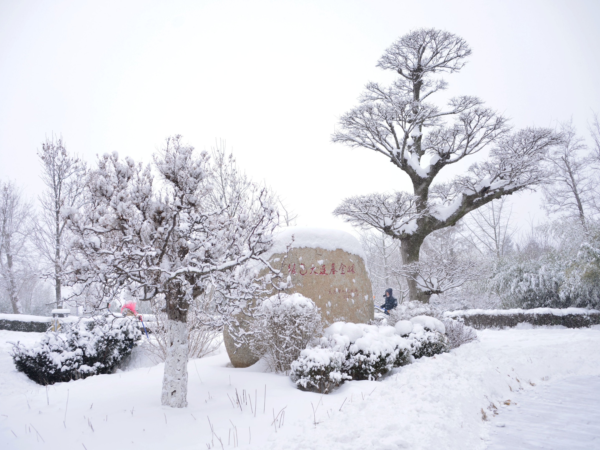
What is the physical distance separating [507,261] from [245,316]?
14.0m

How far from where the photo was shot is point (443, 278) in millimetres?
11252

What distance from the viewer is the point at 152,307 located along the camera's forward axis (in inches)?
249

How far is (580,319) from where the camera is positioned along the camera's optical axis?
11.1 meters

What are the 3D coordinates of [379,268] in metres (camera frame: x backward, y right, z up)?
(-28.48, 6.66, -3.65)

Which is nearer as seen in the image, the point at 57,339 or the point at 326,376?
the point at 326,376

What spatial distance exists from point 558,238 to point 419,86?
11.0 m

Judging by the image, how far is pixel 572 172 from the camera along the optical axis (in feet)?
65.6

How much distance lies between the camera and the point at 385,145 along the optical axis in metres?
12.8

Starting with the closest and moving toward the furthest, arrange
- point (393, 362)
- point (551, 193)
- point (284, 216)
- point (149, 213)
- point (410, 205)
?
1. point (149, 213)
2. point (284, 216)
3. point (393, 362)
4. point (410, 205)
5. point (551, 193)

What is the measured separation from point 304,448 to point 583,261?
12908 mm

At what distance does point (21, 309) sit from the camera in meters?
24.6

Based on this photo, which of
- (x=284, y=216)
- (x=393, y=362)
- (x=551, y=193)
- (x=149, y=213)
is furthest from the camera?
(x=551, y=193)

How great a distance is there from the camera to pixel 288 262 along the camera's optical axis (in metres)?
6.29

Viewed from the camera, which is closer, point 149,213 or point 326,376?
point 149,213

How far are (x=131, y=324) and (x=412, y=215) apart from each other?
8976 millimetres

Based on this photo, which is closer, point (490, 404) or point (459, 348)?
point (490, 404)

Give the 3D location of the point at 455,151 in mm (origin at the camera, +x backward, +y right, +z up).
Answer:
(-12188, 5607, 2628)

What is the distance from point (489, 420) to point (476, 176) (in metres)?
9.92

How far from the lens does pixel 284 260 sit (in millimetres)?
4426

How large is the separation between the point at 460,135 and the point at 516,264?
263 inches

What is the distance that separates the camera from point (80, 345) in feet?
21.2

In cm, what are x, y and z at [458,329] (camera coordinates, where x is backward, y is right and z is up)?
(-836, 391, -258)
